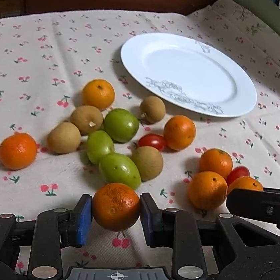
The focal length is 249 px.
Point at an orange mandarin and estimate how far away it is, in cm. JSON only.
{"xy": [116, 206], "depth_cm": 13.6}
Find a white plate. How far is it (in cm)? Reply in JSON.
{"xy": [187, 73], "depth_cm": 33.7}
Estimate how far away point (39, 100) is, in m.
0.257
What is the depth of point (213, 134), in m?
0.260
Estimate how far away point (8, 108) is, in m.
0.244
